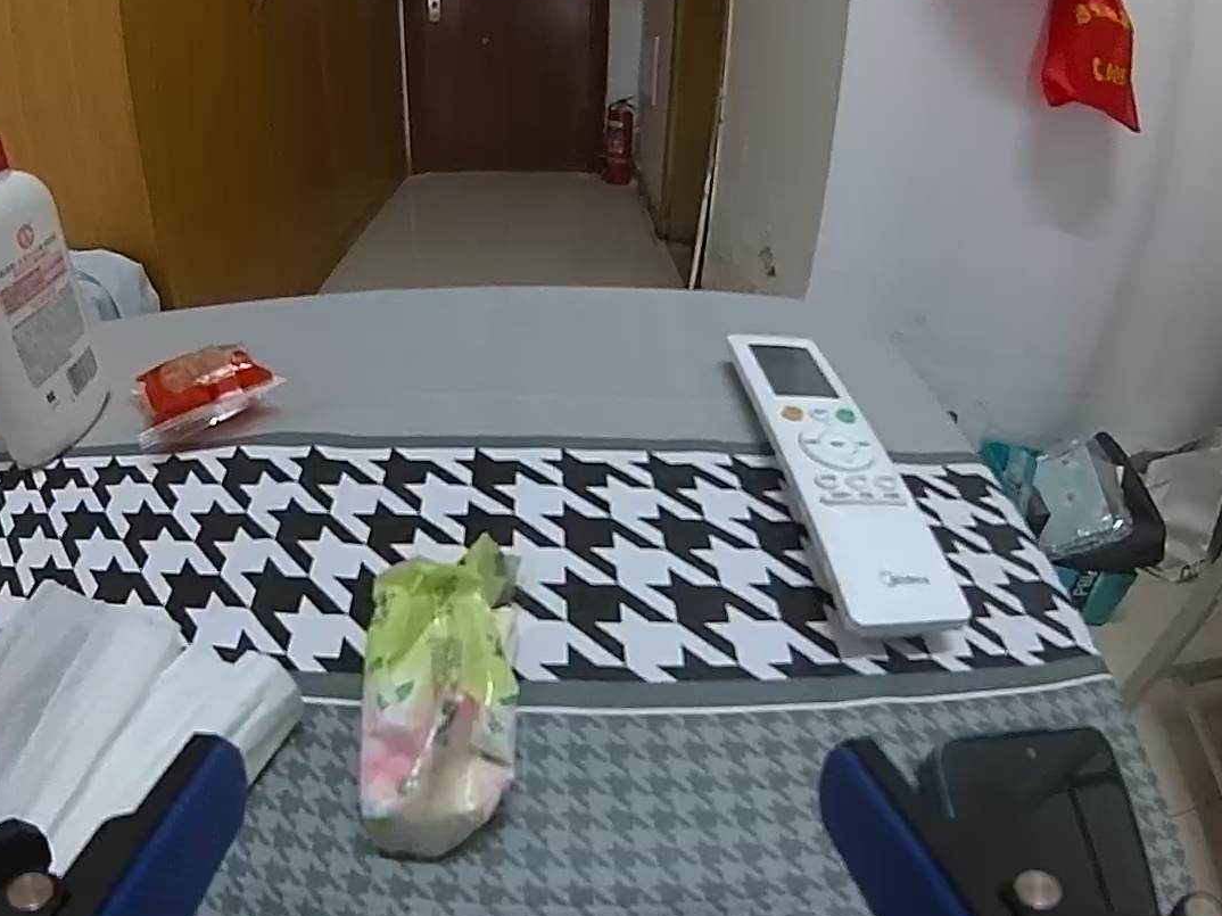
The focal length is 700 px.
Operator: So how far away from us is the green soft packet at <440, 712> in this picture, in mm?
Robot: 164
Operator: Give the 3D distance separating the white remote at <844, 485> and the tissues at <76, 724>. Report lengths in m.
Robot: 0.274
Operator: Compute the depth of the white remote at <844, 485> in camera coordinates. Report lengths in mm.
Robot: 246
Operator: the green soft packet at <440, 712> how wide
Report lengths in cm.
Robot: 3.8
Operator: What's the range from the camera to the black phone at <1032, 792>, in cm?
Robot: 15.6
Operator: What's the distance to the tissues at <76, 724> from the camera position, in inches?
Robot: 6.6
